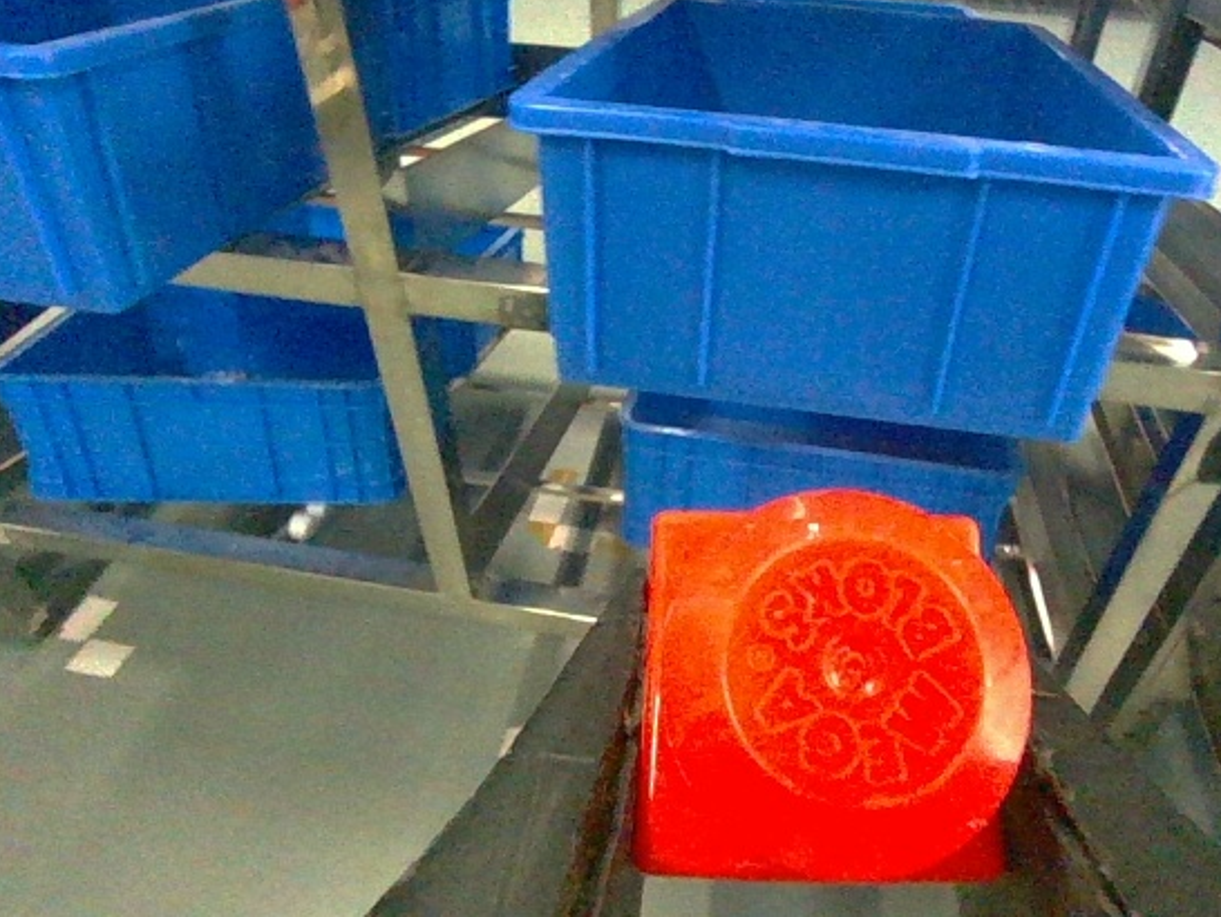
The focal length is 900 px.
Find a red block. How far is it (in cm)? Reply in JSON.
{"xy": [833, 689], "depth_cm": 7.1}
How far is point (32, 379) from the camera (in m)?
0.96
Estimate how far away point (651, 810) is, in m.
0.07
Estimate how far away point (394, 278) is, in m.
0.70
